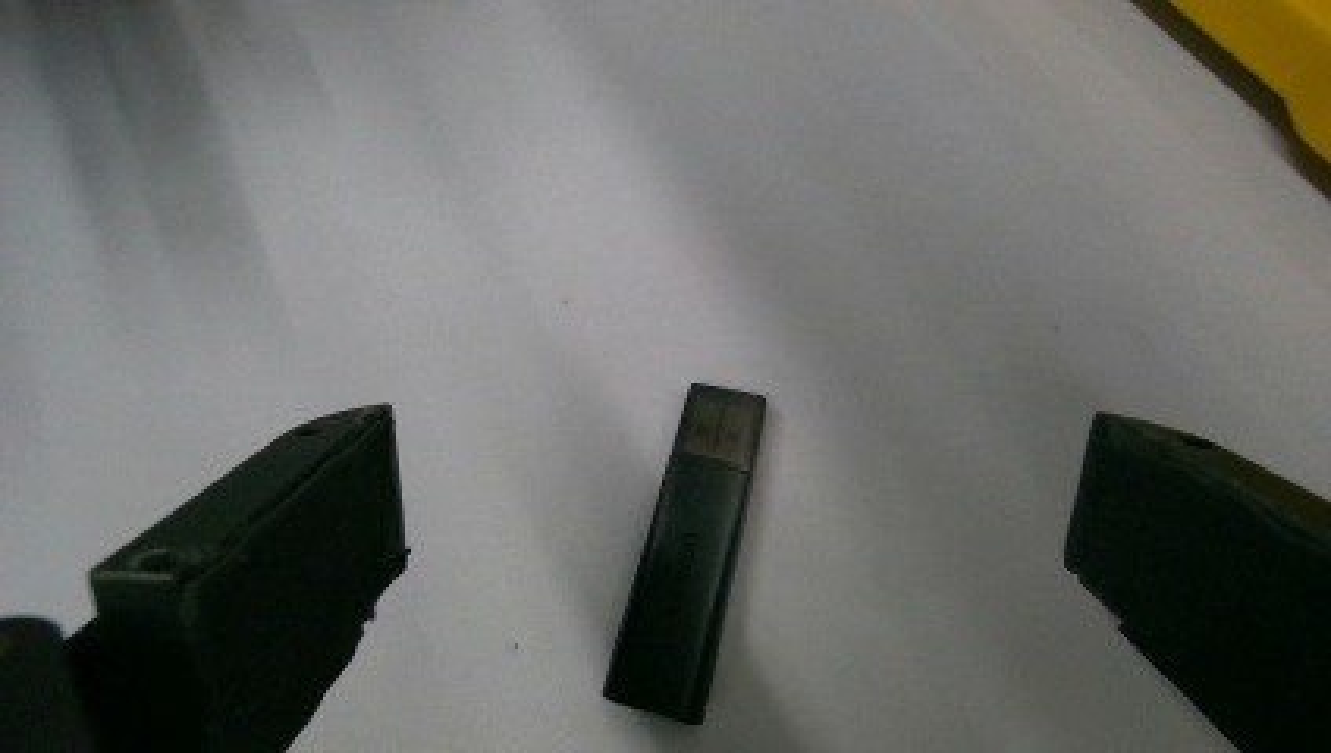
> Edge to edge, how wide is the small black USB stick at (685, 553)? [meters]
0.016 m
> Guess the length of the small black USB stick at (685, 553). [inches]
2.4 in
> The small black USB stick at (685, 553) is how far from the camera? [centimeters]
12.5 cm
